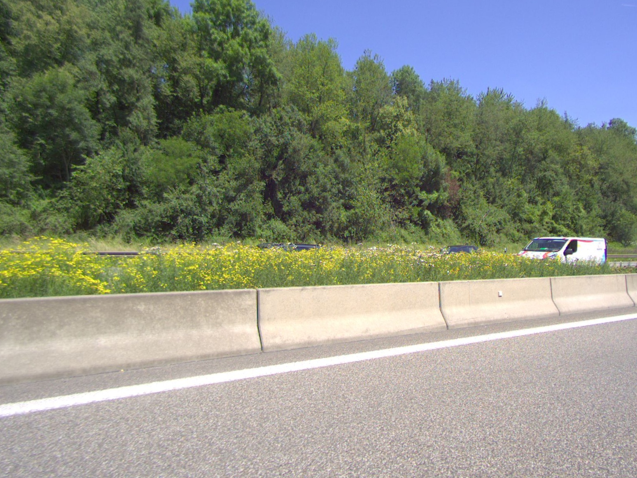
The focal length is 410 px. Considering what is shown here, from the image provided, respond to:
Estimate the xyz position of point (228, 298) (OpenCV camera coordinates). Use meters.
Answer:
(-1.21, 0.78, 5.50)

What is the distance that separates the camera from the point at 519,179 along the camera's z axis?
215 ft

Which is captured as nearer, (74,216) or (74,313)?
(74,313)

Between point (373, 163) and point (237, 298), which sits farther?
point (373, 163)

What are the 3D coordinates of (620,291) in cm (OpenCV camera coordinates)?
(810, 135, 1064)

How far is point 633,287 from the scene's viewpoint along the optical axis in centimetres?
1107

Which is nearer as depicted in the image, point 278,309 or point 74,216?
point 278,309

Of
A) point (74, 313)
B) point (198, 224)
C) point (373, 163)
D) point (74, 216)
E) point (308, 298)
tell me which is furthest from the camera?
point (373, 163)

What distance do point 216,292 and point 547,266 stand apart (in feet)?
27.0

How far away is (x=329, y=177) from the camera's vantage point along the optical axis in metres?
39.2

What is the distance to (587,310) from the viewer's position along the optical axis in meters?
9.24

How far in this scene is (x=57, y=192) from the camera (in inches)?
1177

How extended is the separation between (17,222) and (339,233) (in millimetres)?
24318

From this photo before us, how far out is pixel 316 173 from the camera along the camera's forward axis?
121 ft

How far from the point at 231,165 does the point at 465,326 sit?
3369 centimetres

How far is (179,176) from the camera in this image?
31793mm

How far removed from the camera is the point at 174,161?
31304mm

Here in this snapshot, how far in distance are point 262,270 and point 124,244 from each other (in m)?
20.9

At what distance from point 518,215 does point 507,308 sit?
53862 millimetres

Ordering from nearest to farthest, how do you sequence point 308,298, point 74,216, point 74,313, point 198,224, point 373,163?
point 74,313, point 308,298, point 74,216, point 198,224, point 373,163

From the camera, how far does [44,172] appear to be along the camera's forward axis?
3130 cm

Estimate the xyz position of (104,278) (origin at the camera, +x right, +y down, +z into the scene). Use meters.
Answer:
(-3.10, 0.55, 5.96)

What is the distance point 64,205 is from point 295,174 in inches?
720
